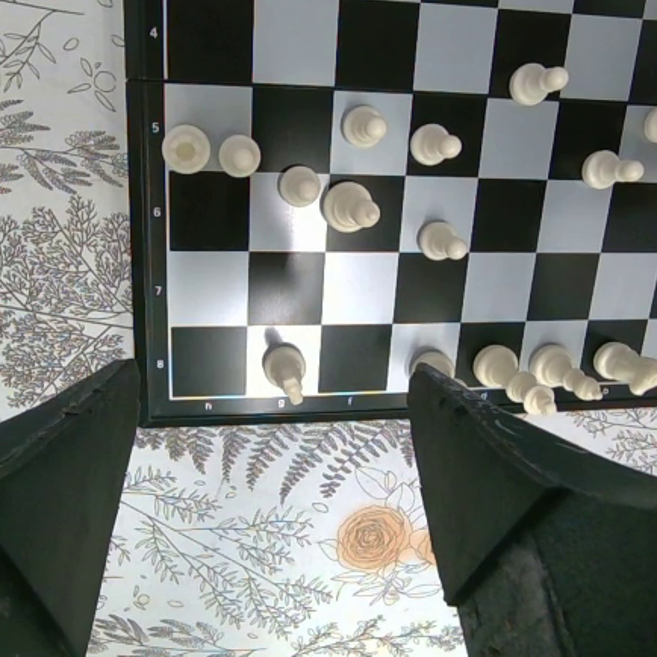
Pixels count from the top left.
A person stands across from the camera looking straight at it. To that person, is the white pawn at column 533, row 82 on the right or left side of the cream-white rook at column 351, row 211?
1. left
2. right
Answer:
1
Would a gripper moving from the white pawn to the cream-white rook need to go rightward in the frame?
1. no
2. yes
Answer:
1
With image rows numbered from the top starting at zero, is the row number of the cream-white rook smaller than that of the white pawn?
1. no
2. yes
Answer:
1
When handing tools across in bottom-to-top image order, which of the white pawn or the cream-white rook passes over first?
1. the cream-white rook
2. the white pawn
Answer:
1
